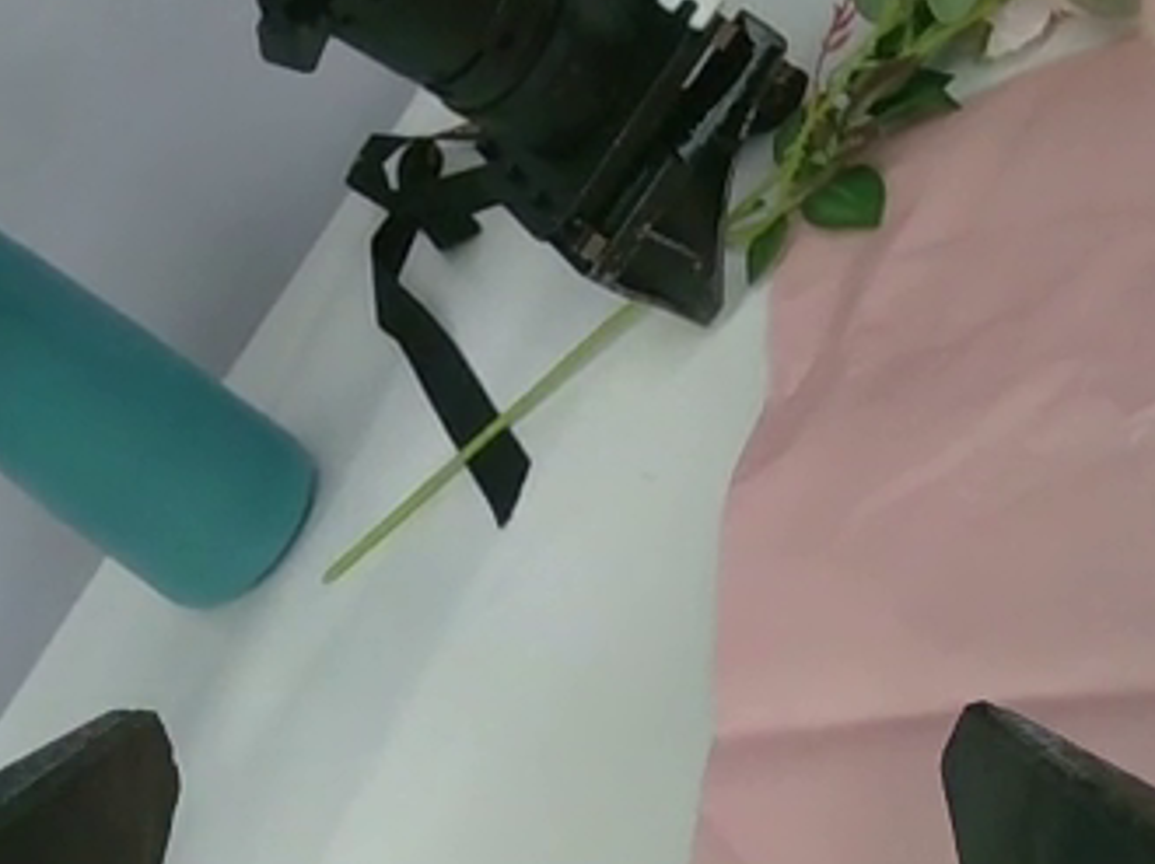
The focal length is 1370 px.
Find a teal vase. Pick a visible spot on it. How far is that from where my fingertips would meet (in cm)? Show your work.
Where the fingertips would meet: at (553, 746), depth ≈ 14.9 cm
Teal vase: at (54, 386), depth ≈ 56.1 cm
Ahead = object depth − fingertip depth = 56.1 − 14.9 = 41.2 cm
Right of the fingertips ≈ -20.9 cm
Down from the fingertips ≈ -10.1 cm
Distance = √(ahead² + right² + down²) = √(41.2² + (-20.9)² + (-10.1)²) = 47.3 cm
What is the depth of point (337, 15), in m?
0.39
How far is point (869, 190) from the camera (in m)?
0.52
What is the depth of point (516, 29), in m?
0.41
